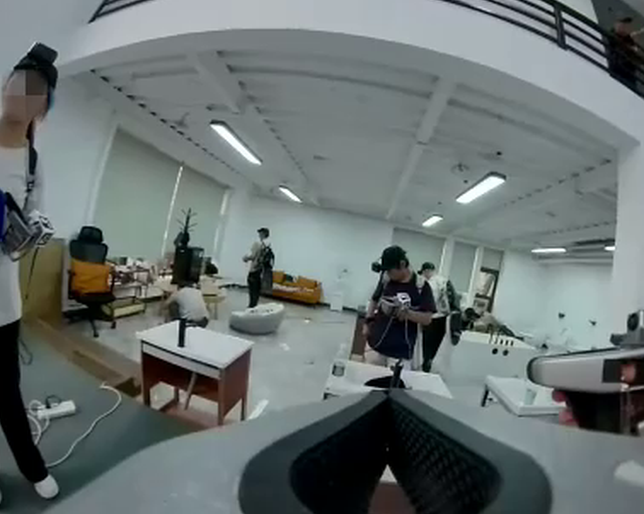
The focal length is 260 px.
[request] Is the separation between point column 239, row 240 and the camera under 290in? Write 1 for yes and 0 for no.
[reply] 1
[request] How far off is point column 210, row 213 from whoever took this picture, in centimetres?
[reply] Somewhere near 573.5cm.
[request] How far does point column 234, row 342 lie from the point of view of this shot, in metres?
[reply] That's 1.680m.
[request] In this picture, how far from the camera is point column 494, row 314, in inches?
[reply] The camera is 157.2in from point column 494, row 314.
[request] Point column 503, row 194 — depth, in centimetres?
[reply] The depth is 332.0cm.
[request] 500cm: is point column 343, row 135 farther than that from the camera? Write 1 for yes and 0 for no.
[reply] 0
